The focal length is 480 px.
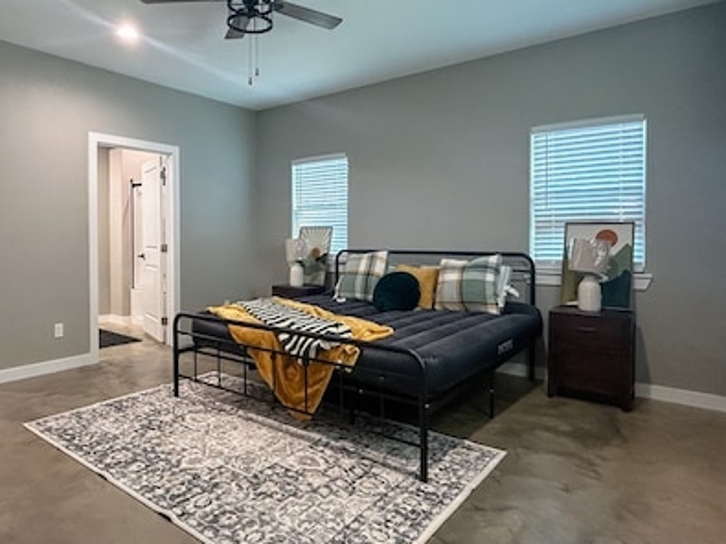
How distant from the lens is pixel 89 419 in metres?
3.05

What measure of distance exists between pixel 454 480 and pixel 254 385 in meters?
1.88

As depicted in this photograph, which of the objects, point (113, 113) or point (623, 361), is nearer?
point (623, 361)

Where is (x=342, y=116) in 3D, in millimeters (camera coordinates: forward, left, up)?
(5303, 255, 1740)

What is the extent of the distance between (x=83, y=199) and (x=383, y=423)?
3.36 metres

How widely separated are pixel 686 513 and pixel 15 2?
481cm

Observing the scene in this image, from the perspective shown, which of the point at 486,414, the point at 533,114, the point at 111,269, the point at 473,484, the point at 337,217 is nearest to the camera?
the point at 473,484

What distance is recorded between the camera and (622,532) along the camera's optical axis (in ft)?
7.28

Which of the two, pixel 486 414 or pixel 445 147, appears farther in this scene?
pixel 445 147

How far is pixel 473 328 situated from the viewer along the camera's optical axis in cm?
340

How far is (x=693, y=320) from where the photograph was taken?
378 cm

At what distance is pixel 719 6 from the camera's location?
11.6ft

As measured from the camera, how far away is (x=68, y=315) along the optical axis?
13.8 feet

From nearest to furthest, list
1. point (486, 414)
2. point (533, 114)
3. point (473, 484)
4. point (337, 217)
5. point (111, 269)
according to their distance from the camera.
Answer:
point (473, 484), point (486, 414), point (533, 114), point (337, 217), point (111, 269)

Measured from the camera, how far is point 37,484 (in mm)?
2283

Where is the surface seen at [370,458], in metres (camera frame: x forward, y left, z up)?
(2.69, -0.02, -0.99)

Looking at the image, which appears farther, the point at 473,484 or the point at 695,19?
the point at 695,19

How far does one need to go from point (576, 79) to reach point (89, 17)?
3794 millimetres

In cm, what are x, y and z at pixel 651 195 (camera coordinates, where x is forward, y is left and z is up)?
(384, -209, 58)

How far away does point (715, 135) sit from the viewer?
11.8 ft

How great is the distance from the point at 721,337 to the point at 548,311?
1075mm

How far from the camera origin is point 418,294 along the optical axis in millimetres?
4263

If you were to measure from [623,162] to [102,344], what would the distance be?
527cm
